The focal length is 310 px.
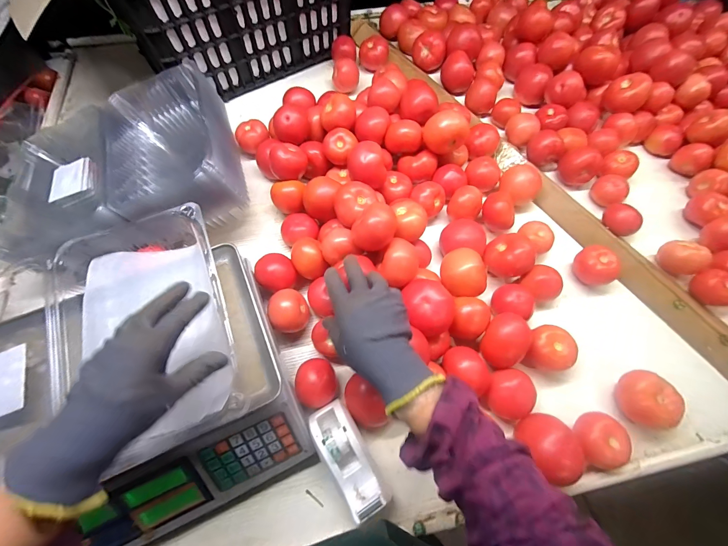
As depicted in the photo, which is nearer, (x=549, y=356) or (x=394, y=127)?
(x=549, y=356)

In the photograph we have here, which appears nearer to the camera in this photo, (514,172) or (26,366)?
(26,366)

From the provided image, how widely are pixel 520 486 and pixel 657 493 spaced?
1.252 meters

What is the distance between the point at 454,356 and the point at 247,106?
2.440 feet

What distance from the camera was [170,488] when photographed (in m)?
0.384

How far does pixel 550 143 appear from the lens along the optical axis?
0.634 m

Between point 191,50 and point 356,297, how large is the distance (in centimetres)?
67.6

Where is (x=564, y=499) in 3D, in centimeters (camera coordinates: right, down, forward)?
(15.6, 17.6, 24.1)

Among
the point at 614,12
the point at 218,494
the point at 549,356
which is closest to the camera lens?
the point at 218,494

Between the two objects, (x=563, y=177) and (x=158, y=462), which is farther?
(x=563, y=177)

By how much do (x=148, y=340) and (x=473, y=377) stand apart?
1.281 ft

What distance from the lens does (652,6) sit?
80.2cm

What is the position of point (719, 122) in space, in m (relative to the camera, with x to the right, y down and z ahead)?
(0.738, -0.312, 0.641)

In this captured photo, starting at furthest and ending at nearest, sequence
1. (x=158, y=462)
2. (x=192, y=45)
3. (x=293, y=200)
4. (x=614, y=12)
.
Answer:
(x=614, y=12)
(x=192, y=45)
(x=293, y=200)
(x=158, y=462)

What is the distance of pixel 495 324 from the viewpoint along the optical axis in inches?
18.30

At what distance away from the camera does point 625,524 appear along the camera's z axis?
3.445ft

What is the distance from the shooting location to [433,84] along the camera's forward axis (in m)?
0.784

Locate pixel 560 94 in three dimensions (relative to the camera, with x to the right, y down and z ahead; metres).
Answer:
(0.434, -0.396, 0.683)

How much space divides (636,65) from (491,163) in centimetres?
48.9

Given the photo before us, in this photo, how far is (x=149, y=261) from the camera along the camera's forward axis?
1.401 feet

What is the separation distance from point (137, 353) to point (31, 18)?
617mm

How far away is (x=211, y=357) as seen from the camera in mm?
298

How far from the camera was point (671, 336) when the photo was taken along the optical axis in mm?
527
